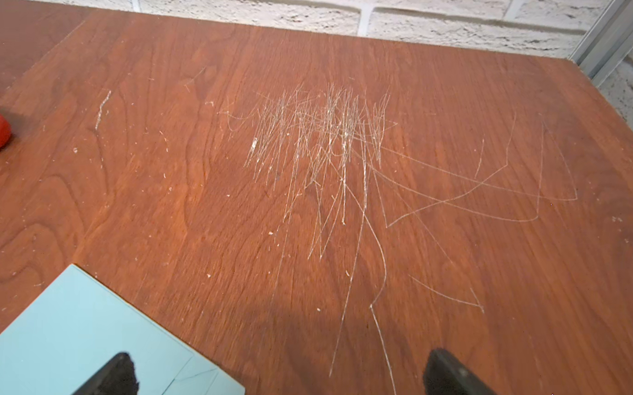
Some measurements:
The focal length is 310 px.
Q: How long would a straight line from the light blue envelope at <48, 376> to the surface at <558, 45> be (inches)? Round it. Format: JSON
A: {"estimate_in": 23}
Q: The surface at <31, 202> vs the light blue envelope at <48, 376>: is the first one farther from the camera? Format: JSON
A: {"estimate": true}
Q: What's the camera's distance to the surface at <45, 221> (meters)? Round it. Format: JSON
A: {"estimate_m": 0.19}
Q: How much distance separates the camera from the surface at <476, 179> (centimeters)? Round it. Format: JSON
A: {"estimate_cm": 26}
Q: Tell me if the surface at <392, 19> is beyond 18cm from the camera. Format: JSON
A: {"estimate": true}
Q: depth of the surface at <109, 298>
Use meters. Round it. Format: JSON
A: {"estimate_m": 0.17}
